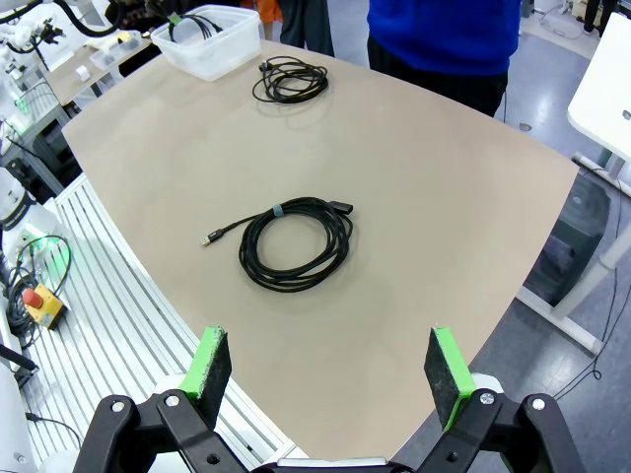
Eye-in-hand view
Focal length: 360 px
closer: the spot at (449, 249) or the spot at (611, 300): The spot at (449, 249)
Euclidean the spot at (611, 300)–the spot at (58, 417): 190.7 centimeters
depth reading for the spot at (153, 37): 81.9 centimeters
the spot at (49, 106) z distance from camera: 149.7 centimeters
range to the spot at (551, 369): 107.8 centimeters
estimated depth of the spot at (58, 417): 53.4 centimeters
estimated depth of the spot at (27, 123): 141.8 centimeters
